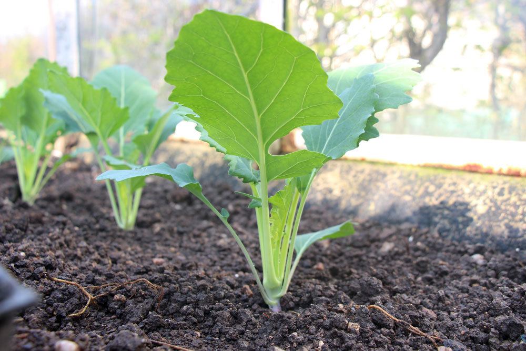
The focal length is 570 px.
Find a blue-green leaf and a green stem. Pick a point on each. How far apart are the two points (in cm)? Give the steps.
Blue-green leaf: pixel (159, 171), depth ≈ 29.6 cm
Green stem: pixel (266, 237), depth ≈ 32.2 cm
Offset across the image ≈ 6.7 cm
Depth offset = 32.2 - 29.6 = 2.6 cm
Straight-line distance = √(offset across the image² + depth offset²) = √(6.7² + 2.6²) = 7.2 cm
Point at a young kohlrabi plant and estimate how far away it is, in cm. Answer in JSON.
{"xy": [265, 110], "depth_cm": 28.5}
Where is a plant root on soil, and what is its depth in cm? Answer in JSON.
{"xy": [103, 294], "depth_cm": 32.0}
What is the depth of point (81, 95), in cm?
42.0
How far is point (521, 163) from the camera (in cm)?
41.8
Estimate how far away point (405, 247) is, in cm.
42.6
